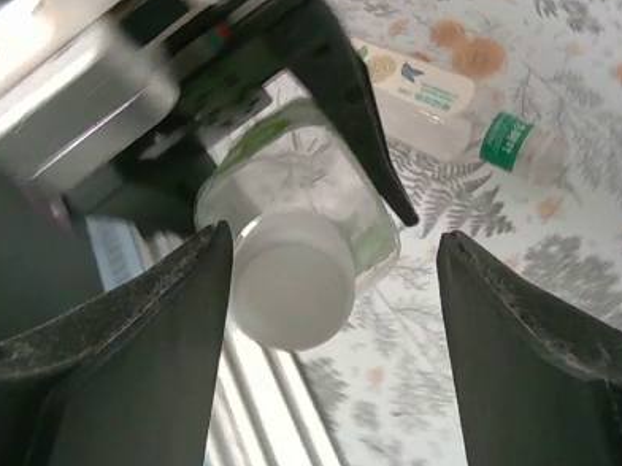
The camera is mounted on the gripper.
<question>Which way do you tap the whitish round cap at column 294, row 267, left or right in this view, to close the gap between it and the small green label at column 505, row 135?</question>
<answer>Right.</answer>
<question>Lowering the maximum range of a depth filter until one of the whitish round cap at column 294, row 267 or the small green label at column 505, row 135 is dropped, which goes first?</question>
<answer>The small green label.</answer>
<question>Measuring sideways from the small green label at column 505, row 135, which edge of the frame, left or right, could a ruler reach in the shortest distance?</question>
<answer>Right.</answer>
<question>Trimming the picture strip by strip from its bottom, does the whitish round cap at column 294, row 267 survive longer than the small green label at column 505, row 135?</question>
<answer>No.</answer>
<question>With one ping from a sonar on the camera, would it pick up the echo off the small green label at column 505, row 135 after the one off the whitish round cap at column 294, row 267?</question>
<answer>Yes.</answer>
